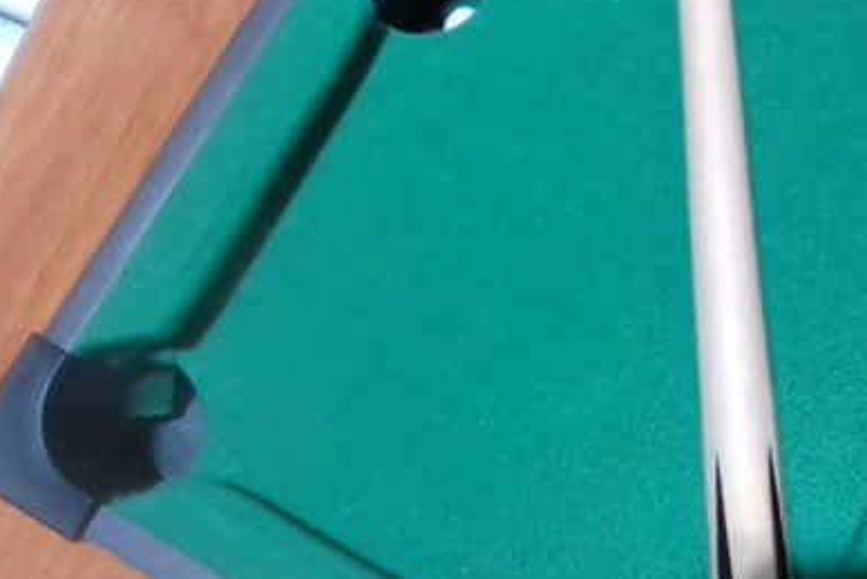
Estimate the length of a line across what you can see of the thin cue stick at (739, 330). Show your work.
Actual size ~ 1.2 cm
Edge pixels: (697, 334), (764, 329)
Size in the image = sqrt((764 - 697)**2 + (334 - 329)**2) = 67 px
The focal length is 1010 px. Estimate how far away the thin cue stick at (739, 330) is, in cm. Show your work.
Depth = focal length * actual size / size in the image = 1010 * 1.2 / 67 = 18.1 cm
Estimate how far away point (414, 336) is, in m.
0.270
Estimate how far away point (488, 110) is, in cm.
27.7
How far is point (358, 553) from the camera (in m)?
0.262
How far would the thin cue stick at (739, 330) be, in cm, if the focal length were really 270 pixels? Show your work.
Depth = focal length * actual size / size in the image = 270 * 1.2 / 67 = 4.8 cm
